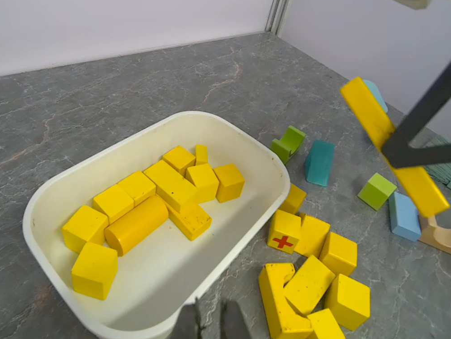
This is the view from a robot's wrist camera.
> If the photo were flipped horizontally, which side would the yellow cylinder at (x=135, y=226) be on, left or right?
right
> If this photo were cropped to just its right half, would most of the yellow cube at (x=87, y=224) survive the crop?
no
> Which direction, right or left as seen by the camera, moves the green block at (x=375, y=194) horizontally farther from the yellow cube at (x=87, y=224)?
right
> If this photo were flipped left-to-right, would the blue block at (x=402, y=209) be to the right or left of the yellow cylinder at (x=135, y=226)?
left
